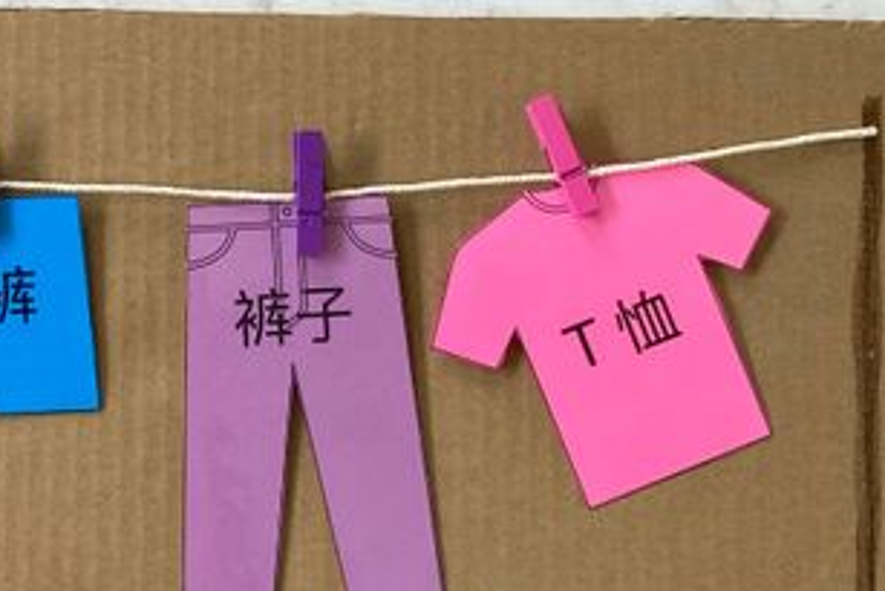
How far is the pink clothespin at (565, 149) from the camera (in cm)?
78.1
